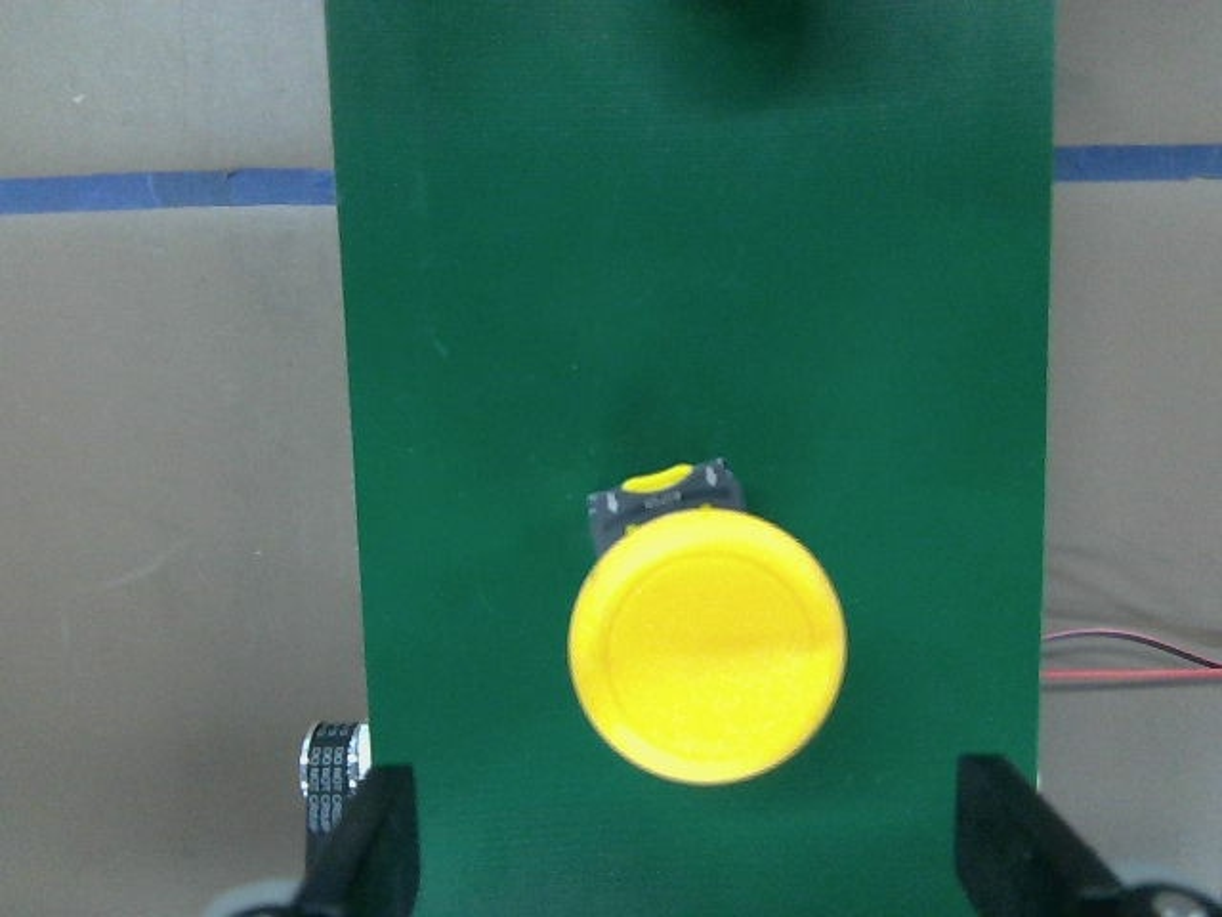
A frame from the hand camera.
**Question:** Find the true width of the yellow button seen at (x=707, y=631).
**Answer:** 4.7 cm.

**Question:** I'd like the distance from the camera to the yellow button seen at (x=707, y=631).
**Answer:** 15.0 cm.

